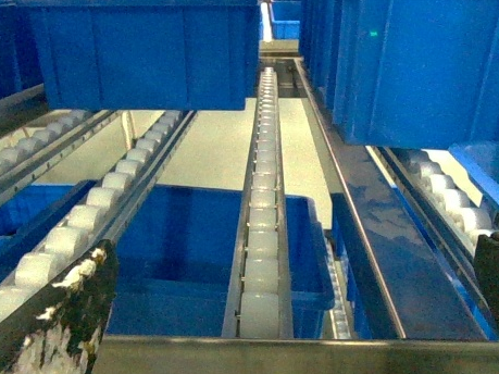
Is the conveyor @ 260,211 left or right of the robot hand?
Left.

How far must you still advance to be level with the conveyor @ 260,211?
~22.2 centimetres.

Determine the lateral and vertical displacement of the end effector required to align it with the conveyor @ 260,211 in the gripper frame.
Left by 1.0 centimetres, down by 16.2 centimetres.

